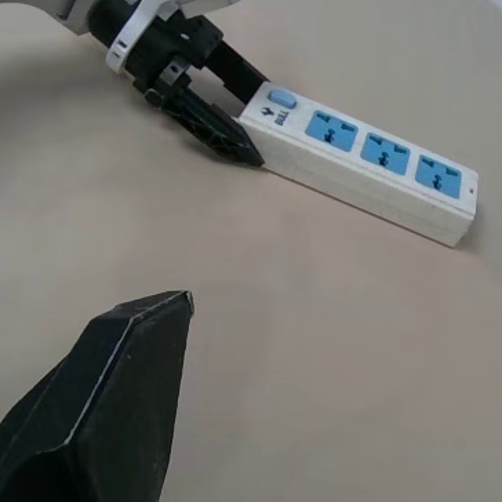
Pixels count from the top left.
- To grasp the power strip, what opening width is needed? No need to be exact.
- About 2 in across.
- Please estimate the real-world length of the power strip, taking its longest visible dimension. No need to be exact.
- Approximately 7 in.
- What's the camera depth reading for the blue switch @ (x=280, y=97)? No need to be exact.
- Around 15 in.
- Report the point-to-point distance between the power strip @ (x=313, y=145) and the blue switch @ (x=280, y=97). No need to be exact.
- 2 in
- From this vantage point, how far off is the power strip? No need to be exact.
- Close to 15 in.
